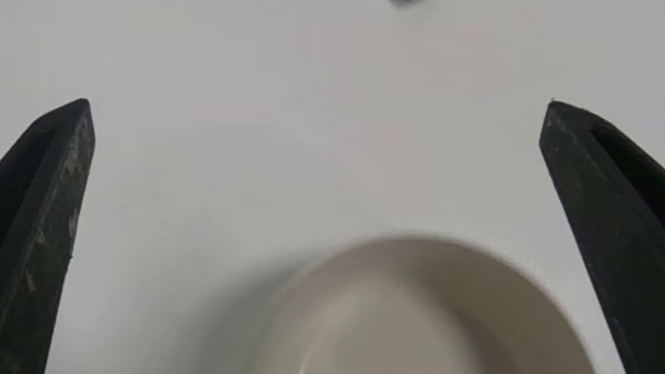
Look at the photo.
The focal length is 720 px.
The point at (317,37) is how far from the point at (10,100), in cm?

approx 15.2 centimeters

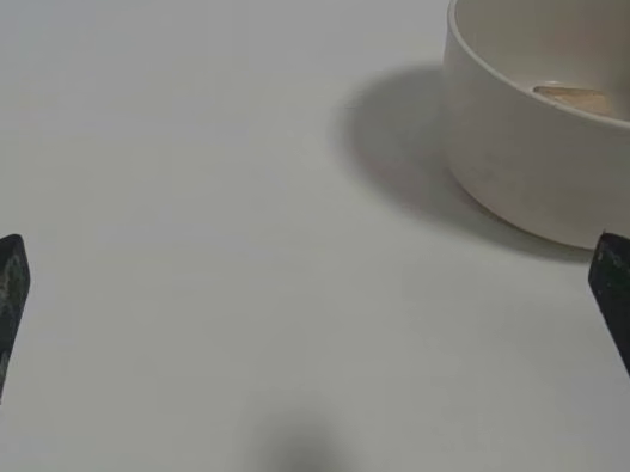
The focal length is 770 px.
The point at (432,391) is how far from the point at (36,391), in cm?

approx 11.2 centimeters

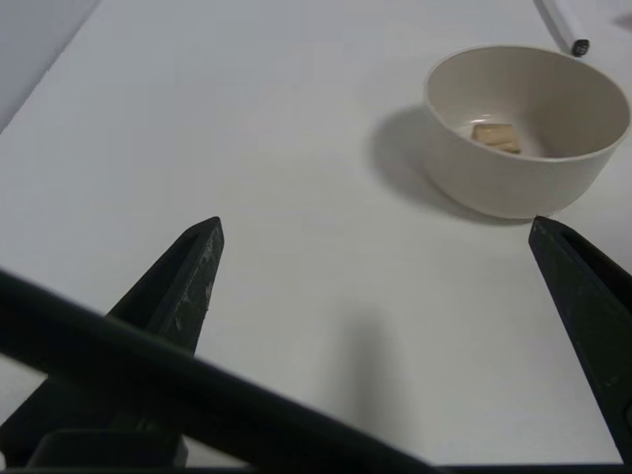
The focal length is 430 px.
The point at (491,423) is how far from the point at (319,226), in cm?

approx 13.9 centimeters

